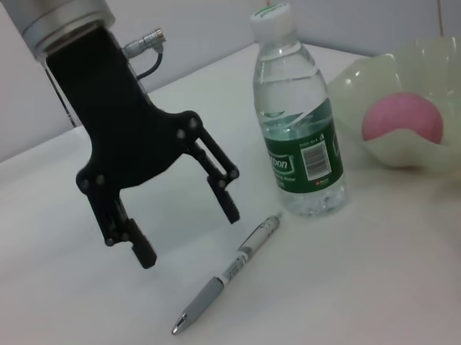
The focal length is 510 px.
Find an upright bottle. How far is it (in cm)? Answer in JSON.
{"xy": [299, 132], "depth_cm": 40.6}
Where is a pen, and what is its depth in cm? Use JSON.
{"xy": [228, 271], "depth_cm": 41.1}
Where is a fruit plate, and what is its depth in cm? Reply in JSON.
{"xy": [433, 159], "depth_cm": 42.0}
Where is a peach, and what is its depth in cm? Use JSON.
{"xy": [400, 117], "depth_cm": 44.5}
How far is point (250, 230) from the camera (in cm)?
46.4
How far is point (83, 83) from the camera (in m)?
0.314
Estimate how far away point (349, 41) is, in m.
0.750
